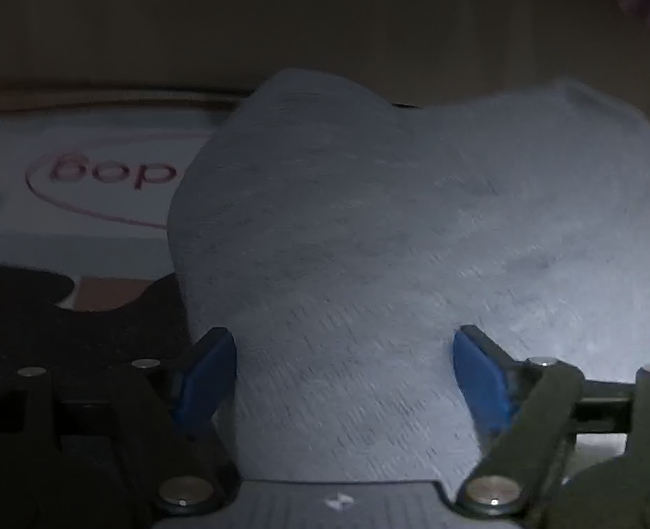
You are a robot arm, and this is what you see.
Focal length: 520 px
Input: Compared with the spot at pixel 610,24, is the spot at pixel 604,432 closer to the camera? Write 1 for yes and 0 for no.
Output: 1
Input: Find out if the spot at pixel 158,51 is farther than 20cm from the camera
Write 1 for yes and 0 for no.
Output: 1
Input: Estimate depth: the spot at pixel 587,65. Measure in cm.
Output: 35.5cm
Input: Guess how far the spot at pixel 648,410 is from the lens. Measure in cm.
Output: 7.4cm
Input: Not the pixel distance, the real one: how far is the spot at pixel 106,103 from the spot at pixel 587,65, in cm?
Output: 38.0cm
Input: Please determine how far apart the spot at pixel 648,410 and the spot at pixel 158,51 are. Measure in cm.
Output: 36.7cm
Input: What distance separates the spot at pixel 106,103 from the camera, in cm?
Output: 36.7cm
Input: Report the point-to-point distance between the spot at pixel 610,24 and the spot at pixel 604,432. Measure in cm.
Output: 36.0cm
